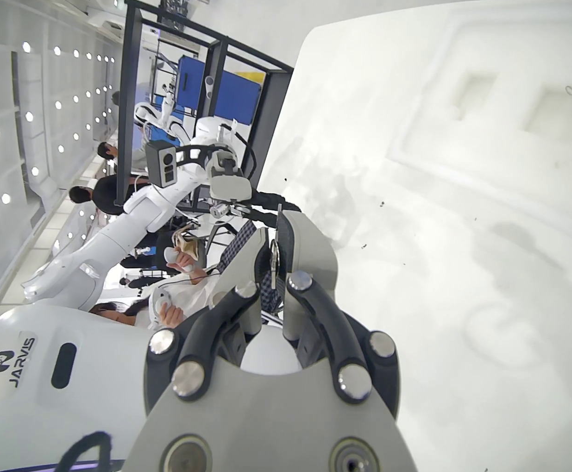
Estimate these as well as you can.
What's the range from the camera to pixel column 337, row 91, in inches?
18.9 inches.

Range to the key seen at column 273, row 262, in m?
0.112 metres.

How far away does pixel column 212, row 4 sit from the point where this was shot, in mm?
3818 millimetres.

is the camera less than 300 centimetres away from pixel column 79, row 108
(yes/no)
No.

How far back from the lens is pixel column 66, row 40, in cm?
367.0 centimetres.

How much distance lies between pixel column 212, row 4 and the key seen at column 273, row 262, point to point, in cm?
598.9 centimetres.

